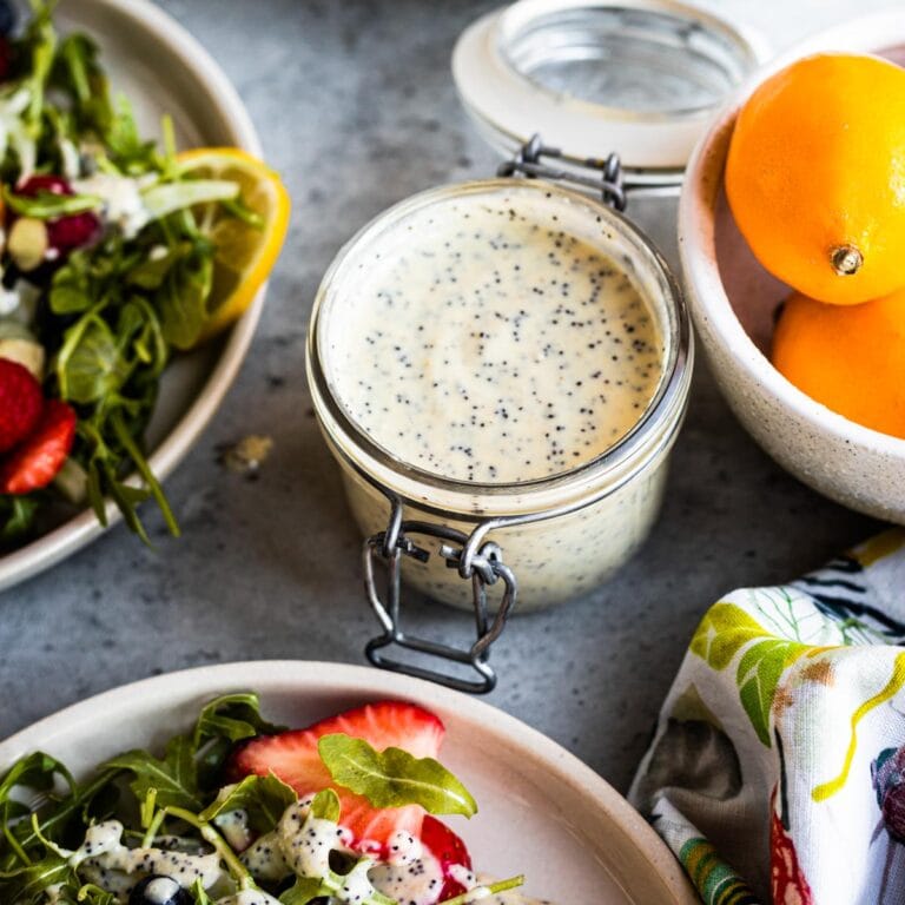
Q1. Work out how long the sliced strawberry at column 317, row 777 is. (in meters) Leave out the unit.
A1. 0.048

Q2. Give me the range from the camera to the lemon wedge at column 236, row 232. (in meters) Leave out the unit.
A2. 0.557

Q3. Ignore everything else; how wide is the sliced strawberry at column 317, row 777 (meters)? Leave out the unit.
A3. 0.031

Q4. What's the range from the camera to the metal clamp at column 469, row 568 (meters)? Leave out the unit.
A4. 0.452

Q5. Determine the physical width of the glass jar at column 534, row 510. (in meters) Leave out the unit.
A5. 0.102

